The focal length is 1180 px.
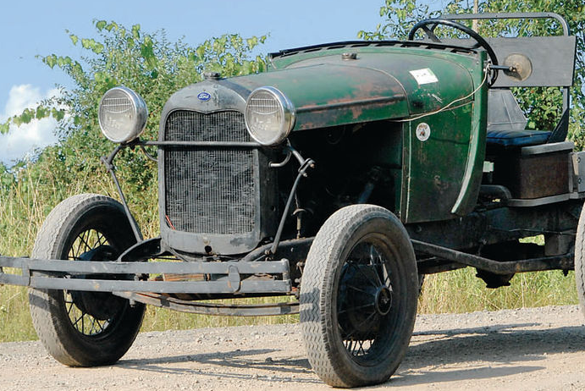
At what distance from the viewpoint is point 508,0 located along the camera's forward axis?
1815 centimetres

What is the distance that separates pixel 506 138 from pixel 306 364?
1.91 meters

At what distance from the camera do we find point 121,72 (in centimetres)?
1575

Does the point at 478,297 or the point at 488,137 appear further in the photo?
the point at 478,297

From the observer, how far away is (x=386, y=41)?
23.9 feet

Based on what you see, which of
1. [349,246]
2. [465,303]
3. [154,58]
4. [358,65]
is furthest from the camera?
[154,58]

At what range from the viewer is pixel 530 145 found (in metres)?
7.41

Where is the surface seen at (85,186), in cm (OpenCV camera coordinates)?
(-245, -10, 1403)

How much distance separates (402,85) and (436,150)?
448 millimetres

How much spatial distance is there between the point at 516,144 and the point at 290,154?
192 cm

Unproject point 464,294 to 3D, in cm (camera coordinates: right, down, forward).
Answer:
(157, 91, 1068)

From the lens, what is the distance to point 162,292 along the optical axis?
19.6 ft

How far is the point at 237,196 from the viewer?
6194 millimetres

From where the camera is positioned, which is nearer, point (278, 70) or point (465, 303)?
point (278, 70)

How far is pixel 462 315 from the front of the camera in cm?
955

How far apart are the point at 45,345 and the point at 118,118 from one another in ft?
4.61

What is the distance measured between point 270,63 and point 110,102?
1.56 meters

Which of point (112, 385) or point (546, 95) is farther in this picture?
point (546, 95)

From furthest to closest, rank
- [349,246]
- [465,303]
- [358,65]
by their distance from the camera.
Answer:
[465,303]
[358,65]
[349,246]

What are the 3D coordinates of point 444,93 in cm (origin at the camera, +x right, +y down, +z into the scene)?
(88, -59, 674)

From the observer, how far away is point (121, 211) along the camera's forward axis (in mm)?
7200

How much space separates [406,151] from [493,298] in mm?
4589

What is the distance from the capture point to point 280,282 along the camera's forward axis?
18.3ft
